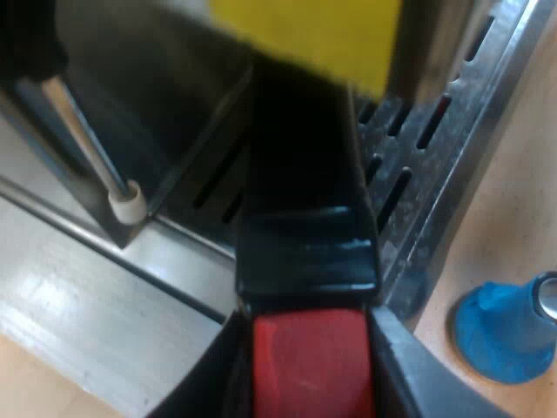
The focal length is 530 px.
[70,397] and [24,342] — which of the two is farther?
[70,397]

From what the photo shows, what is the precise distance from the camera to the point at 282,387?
8.7 centimetres

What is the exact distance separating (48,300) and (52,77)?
13.0 cm

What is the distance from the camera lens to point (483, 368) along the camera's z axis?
26.3 centimetres

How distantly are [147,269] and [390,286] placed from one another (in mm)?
111

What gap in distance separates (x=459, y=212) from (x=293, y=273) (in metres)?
0.186

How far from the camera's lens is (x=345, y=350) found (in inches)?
3.54

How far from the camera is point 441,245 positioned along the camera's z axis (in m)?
0.249

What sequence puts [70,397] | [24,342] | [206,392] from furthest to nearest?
[70,397] → [24,342] → [206,392]

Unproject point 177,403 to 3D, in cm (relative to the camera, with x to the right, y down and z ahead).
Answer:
(-1.6, 2.7, 7.8)

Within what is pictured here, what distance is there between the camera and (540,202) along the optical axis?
31.1 cm

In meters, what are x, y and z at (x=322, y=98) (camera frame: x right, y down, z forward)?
(0.008, -0.027, 0.113)

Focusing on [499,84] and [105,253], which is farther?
[499,84]

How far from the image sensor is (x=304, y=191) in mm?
101

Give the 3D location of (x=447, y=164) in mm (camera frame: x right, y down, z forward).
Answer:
(79, -28, 257)

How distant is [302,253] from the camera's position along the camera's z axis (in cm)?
9.4

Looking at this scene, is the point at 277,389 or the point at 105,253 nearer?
the point at 277,389

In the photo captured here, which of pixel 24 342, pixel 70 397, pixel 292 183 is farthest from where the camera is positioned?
pixel 70 397

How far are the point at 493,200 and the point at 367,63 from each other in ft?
0.913

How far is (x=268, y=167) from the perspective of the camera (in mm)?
103

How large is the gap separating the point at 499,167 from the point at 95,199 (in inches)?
9.19

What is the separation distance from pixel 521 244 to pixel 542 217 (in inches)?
0.88

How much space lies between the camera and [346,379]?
88mm
